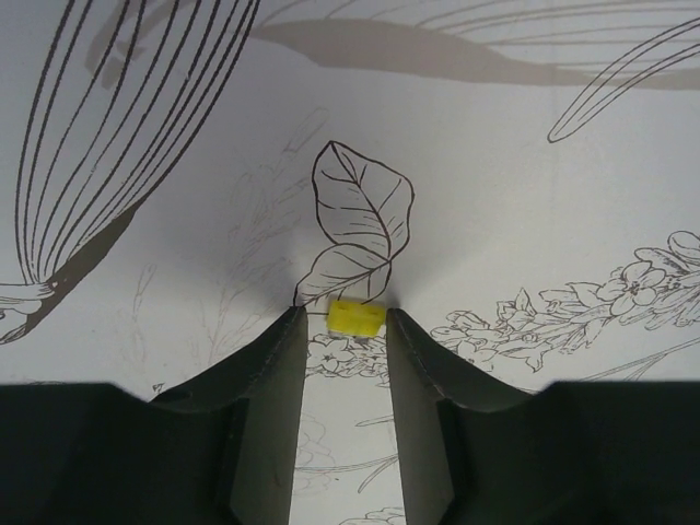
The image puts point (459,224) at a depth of 12.6 centimeters.
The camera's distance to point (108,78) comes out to 10.2 centimeters.
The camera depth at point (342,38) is 9.5 centimeters.
